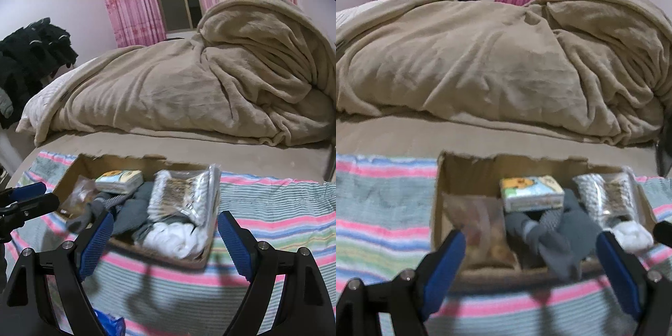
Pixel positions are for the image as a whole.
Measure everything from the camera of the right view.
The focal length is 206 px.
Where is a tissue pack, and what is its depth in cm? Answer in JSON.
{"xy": [530, 193], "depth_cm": 21.0}
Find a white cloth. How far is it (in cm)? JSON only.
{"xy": [631, 236], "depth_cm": 20.7}
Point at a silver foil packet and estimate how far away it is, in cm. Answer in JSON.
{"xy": [608, 195], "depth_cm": 23.7}
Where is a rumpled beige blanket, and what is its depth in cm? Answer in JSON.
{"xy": [497, 64], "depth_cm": 33.3}
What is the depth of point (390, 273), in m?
0.16
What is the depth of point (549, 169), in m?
0.25
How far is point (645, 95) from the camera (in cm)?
43.2
